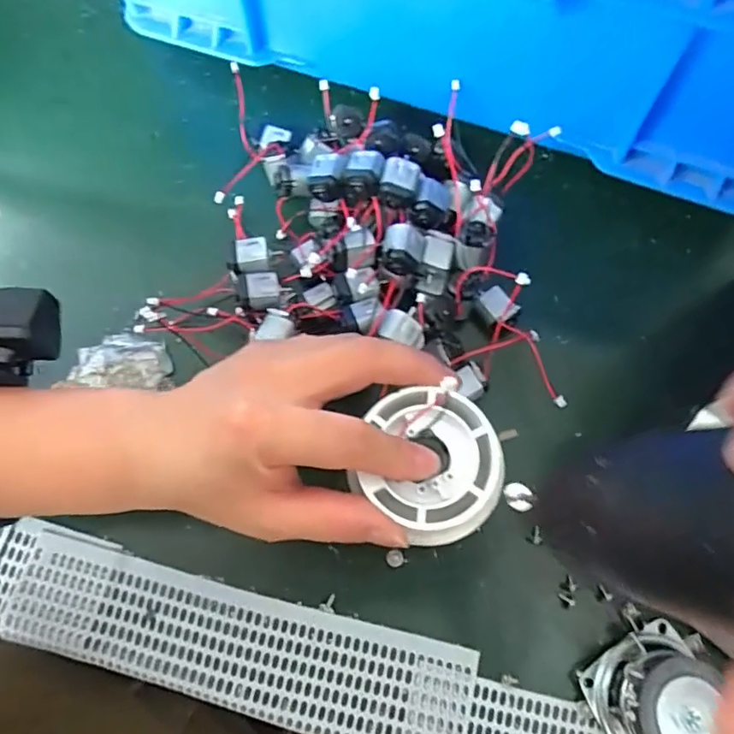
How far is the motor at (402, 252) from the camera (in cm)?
28.9
